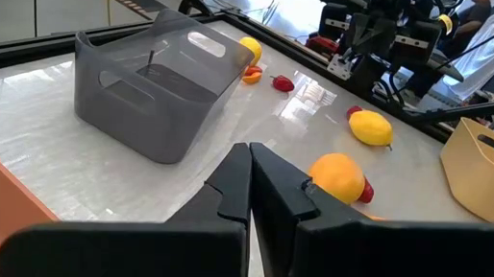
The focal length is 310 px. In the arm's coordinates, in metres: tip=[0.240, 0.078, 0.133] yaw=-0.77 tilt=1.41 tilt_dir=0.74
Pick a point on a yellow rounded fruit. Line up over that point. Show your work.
Yellow rounded fruit: pixel (371, 126)
Where the gripper would land: below the picture
Offset right in the picture ≈ 0.287 m
Offset up in the picture ≈ 0.324 m
Picture right, in the arm's axes = (cos(yaw), sin(yaw)) = (cos(-0.77), sin(-0.77)) = (0.718, -0.696)
Picture up, in the arm's axes = (-sin(yaw), cos(yaw)) = (0.696, 0.718)
Move = offset right · picture right + offset up · picture up = 0.287 · (0.718, -0.696) + 0.324 · (0.696, 0.718) = (0.432, 0.033) m
Target = tip + move = (0.240, 0.078) + (0.432, 0.033) = (0.672, 0.111) m
Distance to move = √(0.432² + 0.033²) = 0.433 m
Lined up before moving (within 0.02 m)? 0.433 ≥ 0.02, so no
